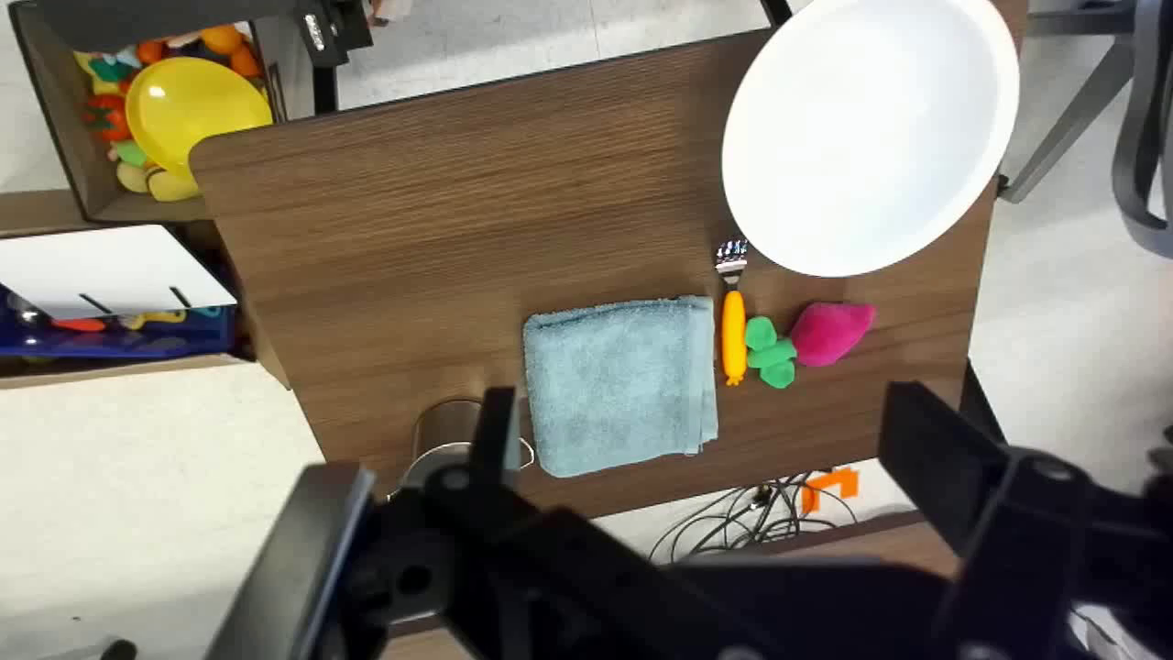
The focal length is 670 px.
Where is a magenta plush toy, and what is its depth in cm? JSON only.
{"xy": [833, 332], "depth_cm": 57.7}
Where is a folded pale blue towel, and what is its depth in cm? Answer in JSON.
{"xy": [619, 385], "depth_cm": 60.8}
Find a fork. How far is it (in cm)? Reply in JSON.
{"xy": [733, 334], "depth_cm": 60.0}
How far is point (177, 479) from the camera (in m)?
1.433
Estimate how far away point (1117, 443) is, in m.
1.865
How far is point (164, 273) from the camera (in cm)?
92.1
